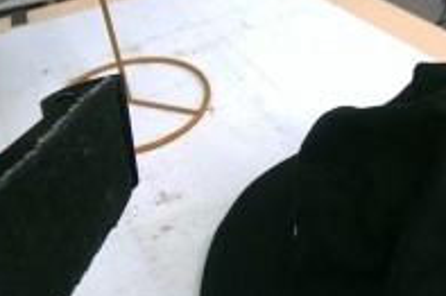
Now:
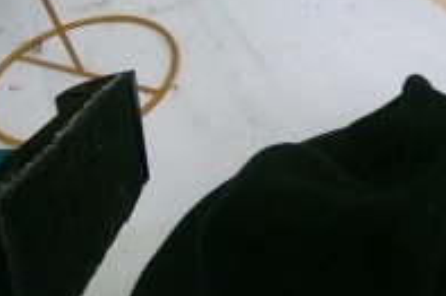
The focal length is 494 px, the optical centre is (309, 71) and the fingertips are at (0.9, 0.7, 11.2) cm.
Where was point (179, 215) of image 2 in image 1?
[239, 190]
